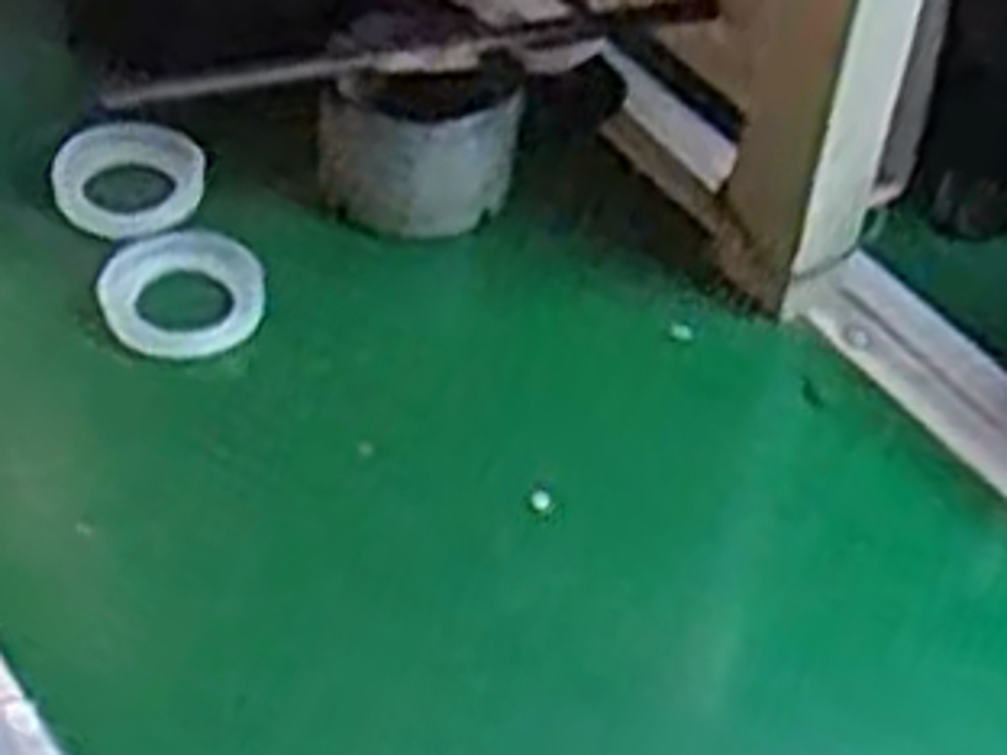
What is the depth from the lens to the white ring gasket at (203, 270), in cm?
76.6
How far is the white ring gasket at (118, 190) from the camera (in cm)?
81.4
